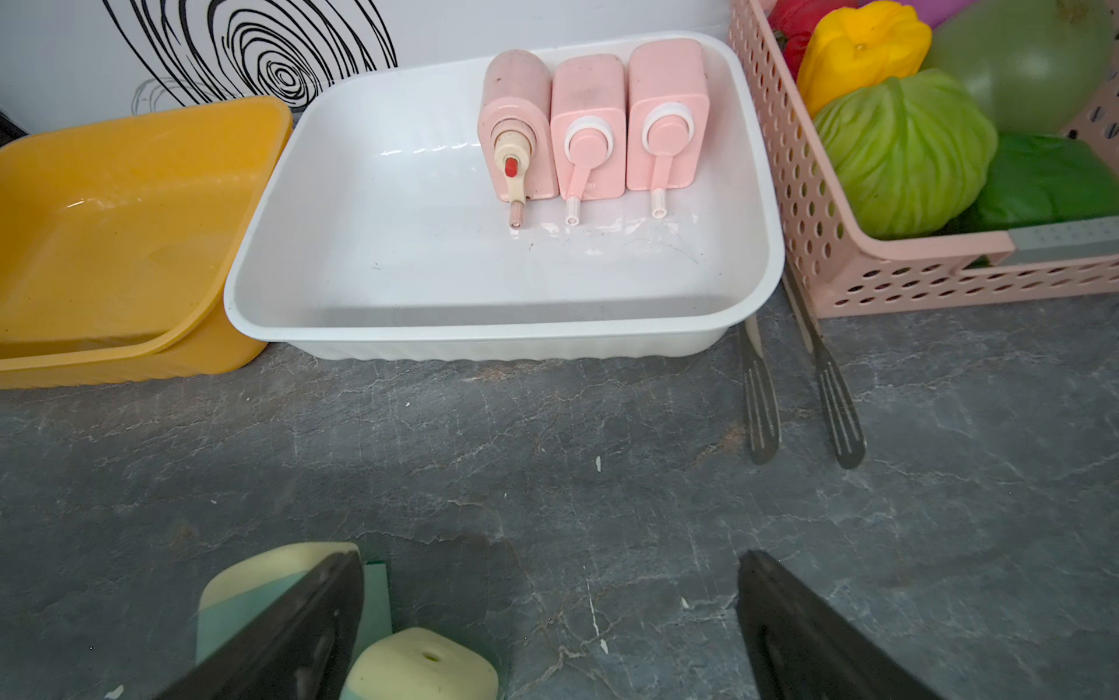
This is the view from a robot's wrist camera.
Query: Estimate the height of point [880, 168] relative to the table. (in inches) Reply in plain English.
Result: It's 2.9 inches up.
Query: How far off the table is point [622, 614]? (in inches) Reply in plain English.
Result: Its height is 0.0 inches.
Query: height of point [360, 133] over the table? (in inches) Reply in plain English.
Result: Its height is 1.4 inches.
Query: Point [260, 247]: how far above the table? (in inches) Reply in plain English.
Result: It's 2.5 inches up.
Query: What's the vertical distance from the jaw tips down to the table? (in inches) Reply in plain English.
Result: The drop is 5.9 inches.
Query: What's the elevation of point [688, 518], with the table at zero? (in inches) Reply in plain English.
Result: Its height is 0.0 inches.
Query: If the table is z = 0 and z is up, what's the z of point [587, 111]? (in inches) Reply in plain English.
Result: Its height is 3.0 inches.
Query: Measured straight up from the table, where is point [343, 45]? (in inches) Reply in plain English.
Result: It's 1.1 inches up.
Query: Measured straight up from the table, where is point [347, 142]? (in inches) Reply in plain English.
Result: Its height is 1.4 inches.
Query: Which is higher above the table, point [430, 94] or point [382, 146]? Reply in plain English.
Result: Point [430, 94] is higher.
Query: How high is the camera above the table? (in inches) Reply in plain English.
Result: It's 10.1 inches up.
